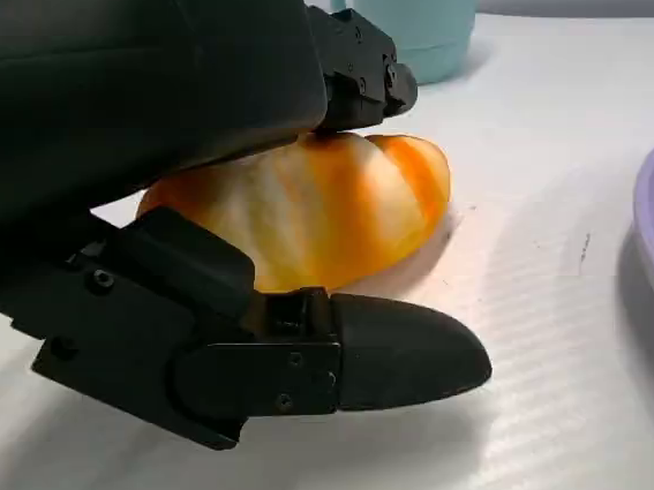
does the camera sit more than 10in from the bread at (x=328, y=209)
nope
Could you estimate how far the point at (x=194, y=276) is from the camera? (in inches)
That's 3.2in.
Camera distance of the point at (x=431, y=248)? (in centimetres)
Roughly 15.8cm.
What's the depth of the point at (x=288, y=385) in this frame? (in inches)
Somewhere near 3.3in.
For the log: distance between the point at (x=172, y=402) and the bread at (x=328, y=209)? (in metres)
The distance is about 0.065m.
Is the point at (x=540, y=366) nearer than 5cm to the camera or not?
nope
